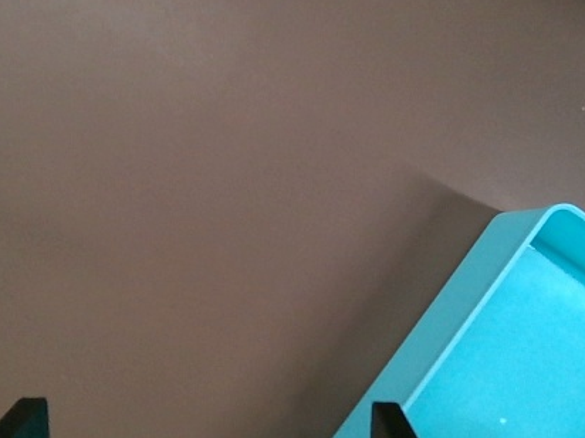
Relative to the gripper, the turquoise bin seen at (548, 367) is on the right.
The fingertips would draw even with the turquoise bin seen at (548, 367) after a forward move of 29 cm.
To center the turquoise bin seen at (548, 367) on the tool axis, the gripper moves 27 cm to the right and 11 cm down.
